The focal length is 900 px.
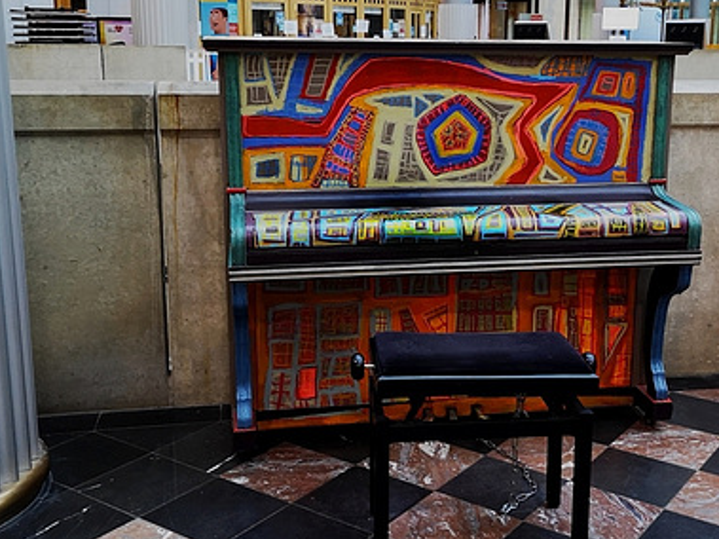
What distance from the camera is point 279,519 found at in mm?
2593

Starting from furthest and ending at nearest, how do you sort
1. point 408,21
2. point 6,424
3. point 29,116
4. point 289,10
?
point 408,21 > point 289,10 > point 29,116 > point 6,424

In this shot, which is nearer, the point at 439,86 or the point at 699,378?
the point at 439,86

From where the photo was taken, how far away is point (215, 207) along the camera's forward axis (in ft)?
10.7

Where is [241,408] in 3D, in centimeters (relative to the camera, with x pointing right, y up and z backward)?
(-38, -45, -299)

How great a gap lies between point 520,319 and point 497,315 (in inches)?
3.4

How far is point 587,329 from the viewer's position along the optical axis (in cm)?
328

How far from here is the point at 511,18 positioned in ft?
75.0

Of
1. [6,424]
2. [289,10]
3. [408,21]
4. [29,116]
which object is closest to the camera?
[6,424]

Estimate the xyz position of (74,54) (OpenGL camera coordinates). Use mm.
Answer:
(-1243, 947, -4040)

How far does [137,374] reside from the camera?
340cm

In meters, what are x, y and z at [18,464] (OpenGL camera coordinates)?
(-0.97, -0.55, -2.67)

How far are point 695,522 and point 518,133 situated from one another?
1.36 m

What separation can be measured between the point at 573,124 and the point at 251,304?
126 centimetres

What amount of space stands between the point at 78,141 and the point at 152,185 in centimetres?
28

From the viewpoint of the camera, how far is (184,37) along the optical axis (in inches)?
308

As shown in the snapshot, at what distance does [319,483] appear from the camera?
110 inches

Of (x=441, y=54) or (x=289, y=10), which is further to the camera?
(x=289, y=10)

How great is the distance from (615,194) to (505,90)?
526 mm

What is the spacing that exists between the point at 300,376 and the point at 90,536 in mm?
901

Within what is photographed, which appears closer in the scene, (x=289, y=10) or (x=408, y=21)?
(x=289, y=10)

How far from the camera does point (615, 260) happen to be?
2810mm

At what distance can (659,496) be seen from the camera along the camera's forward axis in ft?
8.71
